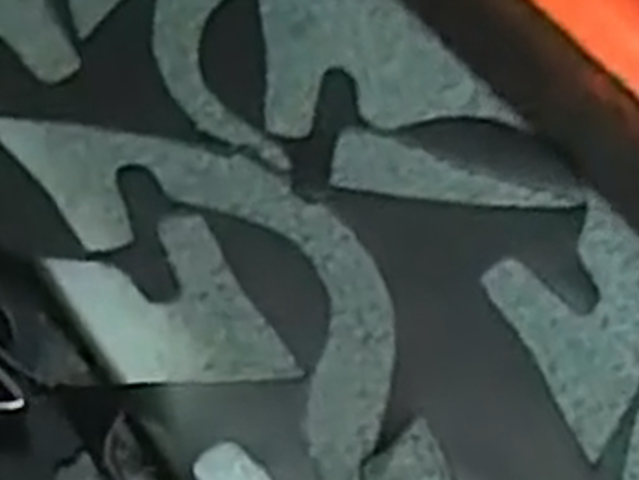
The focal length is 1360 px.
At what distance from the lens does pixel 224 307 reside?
520 mm

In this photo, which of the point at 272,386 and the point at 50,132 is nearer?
the point at 272,386

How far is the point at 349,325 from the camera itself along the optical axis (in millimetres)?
515

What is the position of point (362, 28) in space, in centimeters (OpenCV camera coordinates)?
(1.8, -9.0, 59.3)

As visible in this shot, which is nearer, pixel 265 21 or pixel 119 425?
pixel 119 425

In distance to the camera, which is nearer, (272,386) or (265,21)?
(272,386)

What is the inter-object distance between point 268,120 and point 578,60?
13.5cm

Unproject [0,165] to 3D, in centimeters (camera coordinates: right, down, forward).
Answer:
(-13.1, -3.1, 55.7)

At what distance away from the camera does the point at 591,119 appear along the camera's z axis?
525 mm

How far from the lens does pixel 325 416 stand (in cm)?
49.2

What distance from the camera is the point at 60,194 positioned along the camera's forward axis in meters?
0.541

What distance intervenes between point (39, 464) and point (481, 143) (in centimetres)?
21.9

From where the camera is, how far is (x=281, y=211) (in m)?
0.540

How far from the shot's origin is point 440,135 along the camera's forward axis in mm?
567

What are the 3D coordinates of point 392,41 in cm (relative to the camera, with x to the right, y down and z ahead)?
(3.1, -8.4, 58.8)

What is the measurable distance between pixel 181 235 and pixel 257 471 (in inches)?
4.21

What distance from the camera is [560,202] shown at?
0.548m

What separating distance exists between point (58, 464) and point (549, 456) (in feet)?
0.603

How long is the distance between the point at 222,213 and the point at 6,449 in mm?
125

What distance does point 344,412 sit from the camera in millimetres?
494

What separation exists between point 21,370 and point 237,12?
18.6cm
